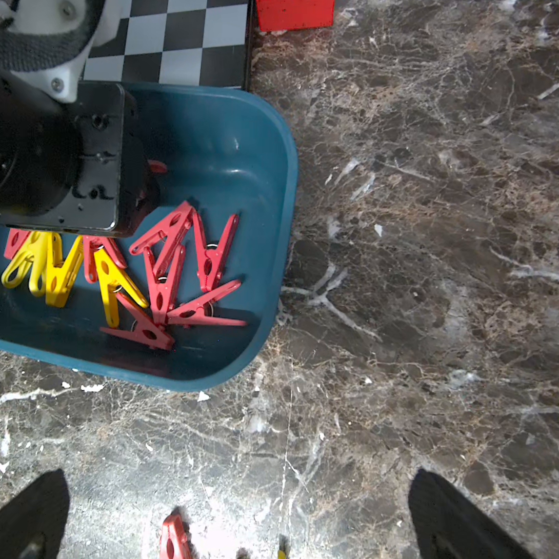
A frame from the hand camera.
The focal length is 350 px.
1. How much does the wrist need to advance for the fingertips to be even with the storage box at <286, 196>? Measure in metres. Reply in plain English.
About 0.126 m along the axis.
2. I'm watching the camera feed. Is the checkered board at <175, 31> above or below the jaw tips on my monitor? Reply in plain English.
The checkered board at <175, 31> appears above the jaw tips in the picture.
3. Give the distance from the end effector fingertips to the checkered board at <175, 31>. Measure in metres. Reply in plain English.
The checkered board at <175, 31> is 0.293 m away.
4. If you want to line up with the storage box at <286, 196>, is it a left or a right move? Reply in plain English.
I'm going with right.
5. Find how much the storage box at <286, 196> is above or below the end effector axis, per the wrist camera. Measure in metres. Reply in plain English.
0.046 m up in the tool frame.
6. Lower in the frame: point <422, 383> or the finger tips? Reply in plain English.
In the frame, the finger tips appear lower than point <422, 383>.
